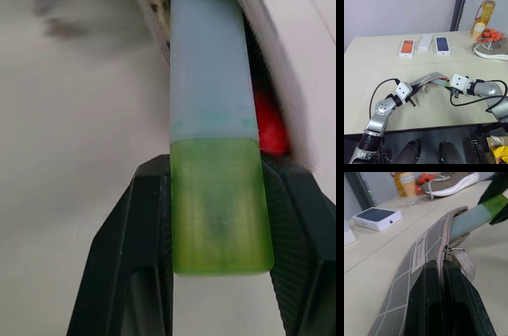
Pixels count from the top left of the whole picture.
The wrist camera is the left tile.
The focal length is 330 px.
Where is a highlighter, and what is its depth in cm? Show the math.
Position in the image: (213, 137)
Endpoints: (170, 118), (255, 115)
Apparent size = √((255 − 170)² + (118 − 115)²) = 85 px
True size ≈ 2.4 cm
Depth = focal length × true size ÷ apparent size = 330 × 2.4 ÷ 85 = 9.3 cm
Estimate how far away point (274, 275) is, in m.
0.076
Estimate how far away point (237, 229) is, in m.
0.076
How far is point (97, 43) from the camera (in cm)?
15.7
